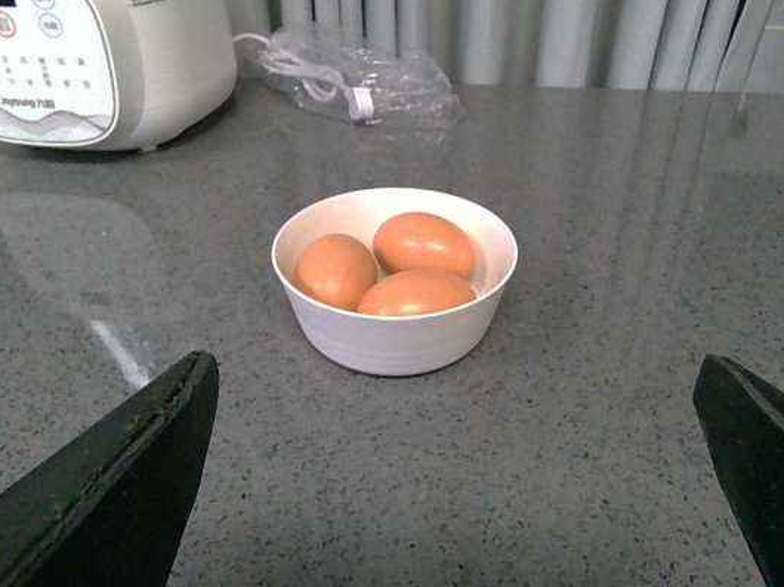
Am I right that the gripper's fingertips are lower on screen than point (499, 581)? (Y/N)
N.
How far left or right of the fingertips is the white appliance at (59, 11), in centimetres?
My estimate is 24.7 centimetres left.
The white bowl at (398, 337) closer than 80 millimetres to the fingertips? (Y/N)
N
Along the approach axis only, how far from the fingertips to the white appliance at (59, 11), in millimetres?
357 millimetres ahead.
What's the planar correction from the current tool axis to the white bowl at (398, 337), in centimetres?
Go 0.9 centimetres left and 8.9 centimetres down.
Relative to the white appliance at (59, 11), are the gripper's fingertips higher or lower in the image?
In the image, the gripper's fingertips appear lower than the white appliance at (59, 11).
